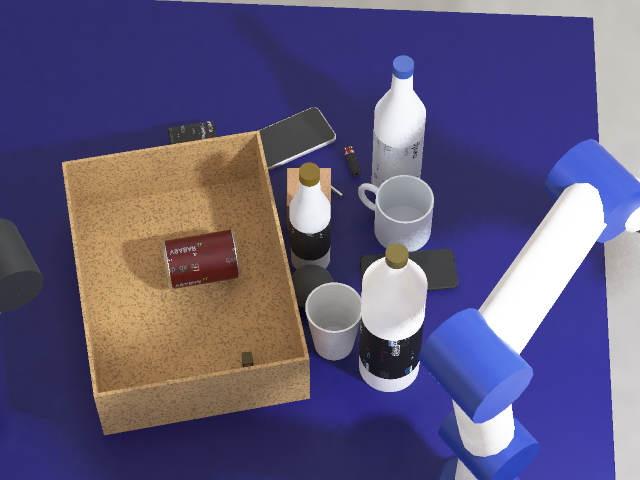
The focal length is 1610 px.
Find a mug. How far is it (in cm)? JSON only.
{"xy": [401, 211], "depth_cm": 249.3}
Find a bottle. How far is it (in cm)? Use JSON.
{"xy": [310, 220], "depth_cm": 231.5}
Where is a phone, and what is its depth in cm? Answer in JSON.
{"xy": [295, 137], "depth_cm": 256.4}
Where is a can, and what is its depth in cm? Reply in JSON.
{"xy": [201, 259], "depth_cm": 236.8}
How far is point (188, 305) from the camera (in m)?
2.40
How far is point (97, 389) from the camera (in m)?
2.22
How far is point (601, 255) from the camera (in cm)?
245.4
